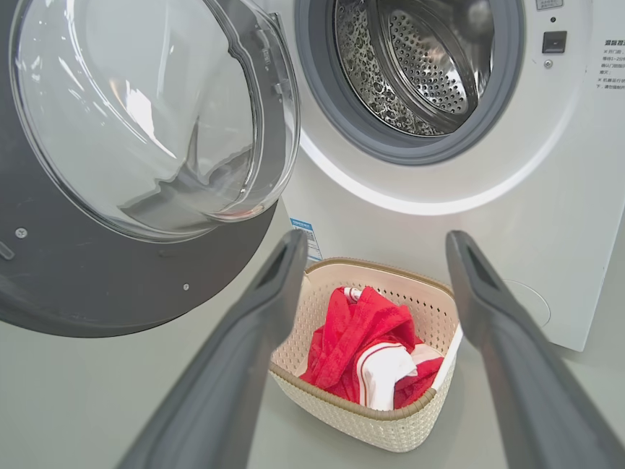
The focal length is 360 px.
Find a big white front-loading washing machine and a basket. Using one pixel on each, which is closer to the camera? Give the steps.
Big white front-loading washing machine: pixel (113, 87), depth ~ 27.6 cm
Basket: pixel (393, 430), depth ~ 40.3 cm
Depths: 27.6 < 40.3
Answer: big white front-loading washing machine
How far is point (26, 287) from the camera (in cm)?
23.8
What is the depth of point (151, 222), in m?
0.328
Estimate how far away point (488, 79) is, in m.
0.404
